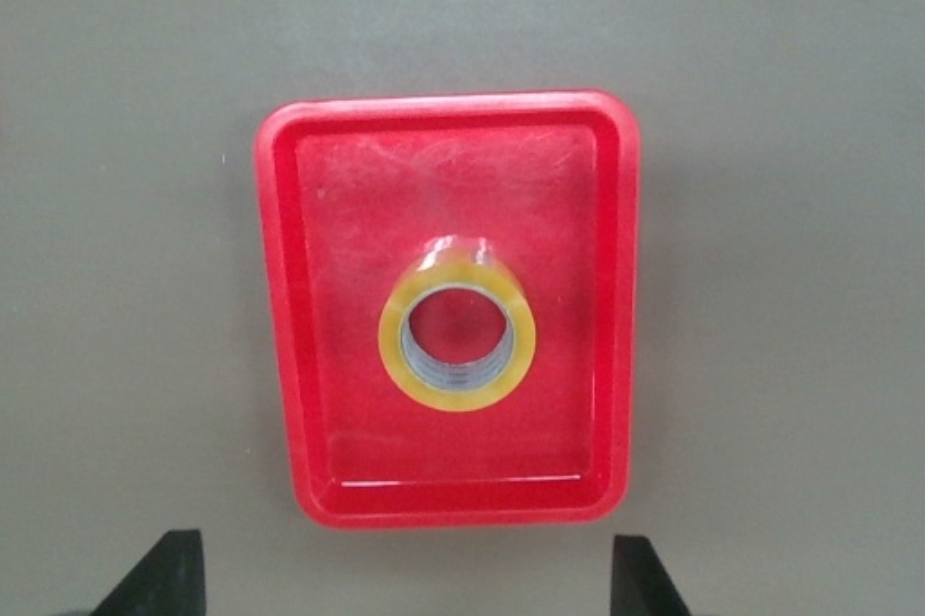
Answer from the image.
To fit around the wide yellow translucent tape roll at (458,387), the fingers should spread 116 millimeters.
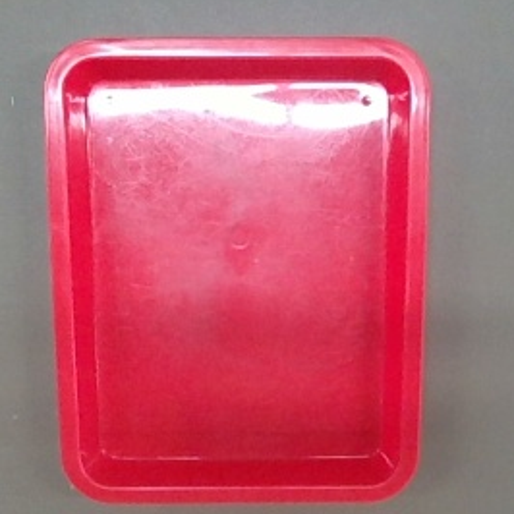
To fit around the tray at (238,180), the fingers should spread 265 millimeters.
